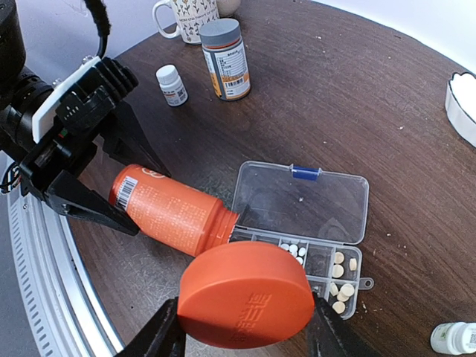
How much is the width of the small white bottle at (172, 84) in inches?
around 1.3 inches

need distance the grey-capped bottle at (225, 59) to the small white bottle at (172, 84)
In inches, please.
around 3.6 inches

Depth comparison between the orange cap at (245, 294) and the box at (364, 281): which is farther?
the box

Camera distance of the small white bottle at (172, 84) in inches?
around 13.1 inches

